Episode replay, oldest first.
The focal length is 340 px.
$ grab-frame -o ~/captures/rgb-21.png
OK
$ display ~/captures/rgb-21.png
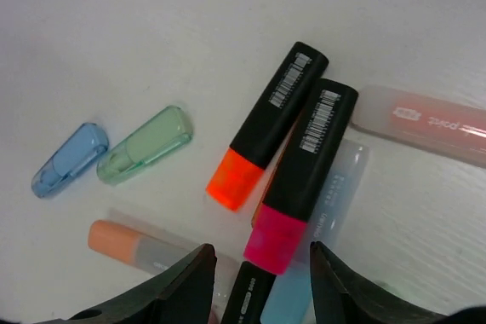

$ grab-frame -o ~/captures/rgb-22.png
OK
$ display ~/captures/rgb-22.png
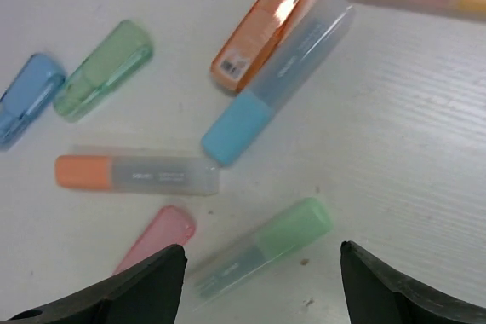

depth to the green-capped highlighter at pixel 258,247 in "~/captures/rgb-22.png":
215 mm.
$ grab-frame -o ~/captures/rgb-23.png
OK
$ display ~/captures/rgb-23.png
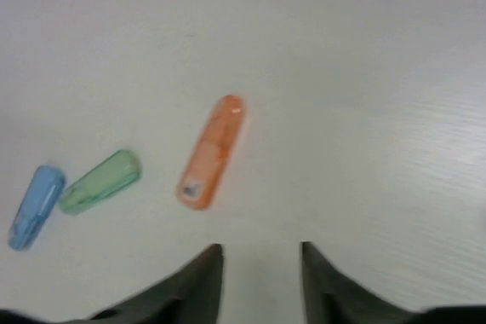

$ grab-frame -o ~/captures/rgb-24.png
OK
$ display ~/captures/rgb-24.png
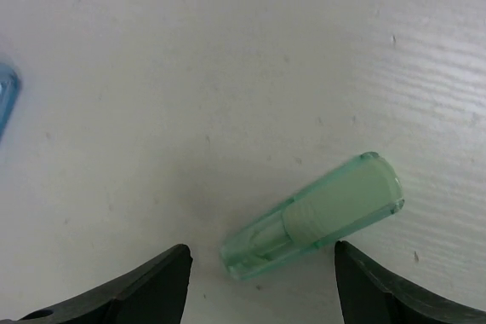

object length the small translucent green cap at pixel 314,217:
88 mm.
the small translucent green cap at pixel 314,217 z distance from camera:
150 mm.
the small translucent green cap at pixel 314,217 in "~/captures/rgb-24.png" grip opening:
26 mm.
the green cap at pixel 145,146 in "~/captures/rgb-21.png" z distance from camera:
228 mm.
